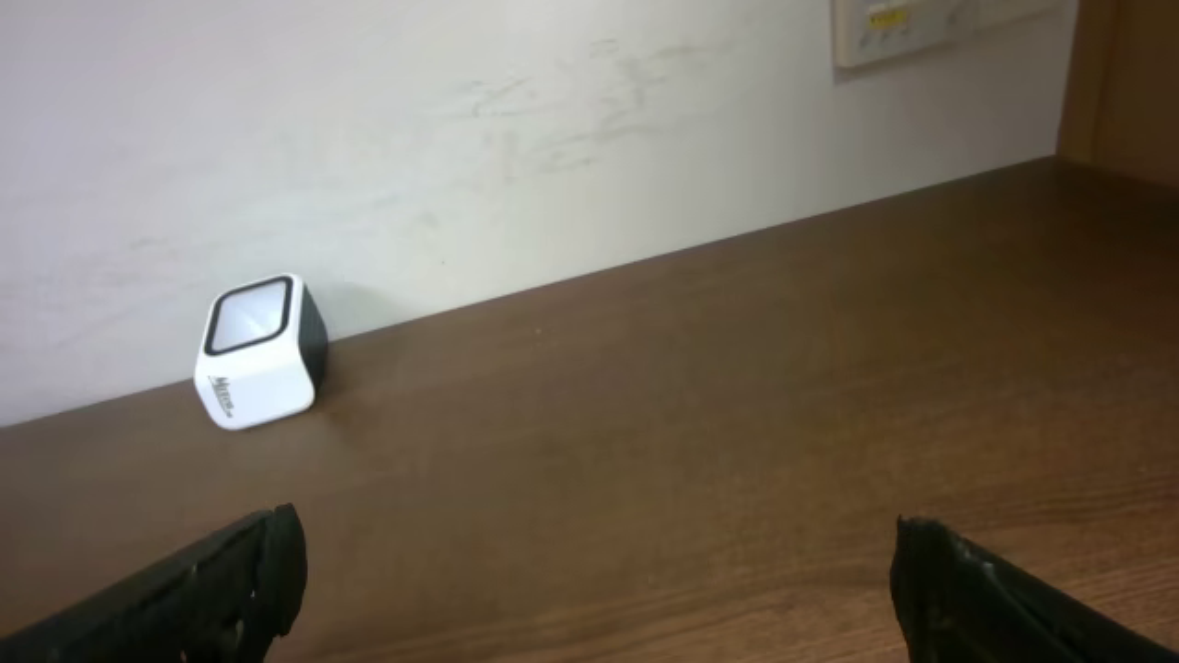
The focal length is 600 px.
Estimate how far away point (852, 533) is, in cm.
29.2
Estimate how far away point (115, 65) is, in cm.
50.3
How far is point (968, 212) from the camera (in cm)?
56.7
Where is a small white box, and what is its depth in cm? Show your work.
Pixel: (264, 343)
Edge pixels: (196, 370), (325, 332)
Span in pixels = √((325 − 196)² + (370 − 332)²) = 134 px
Physical span ≈ 11.5 cm
Distance from the camera = focal length × physical span / span in pixels = 600 × 11.5 / 134 = 51.5 cm
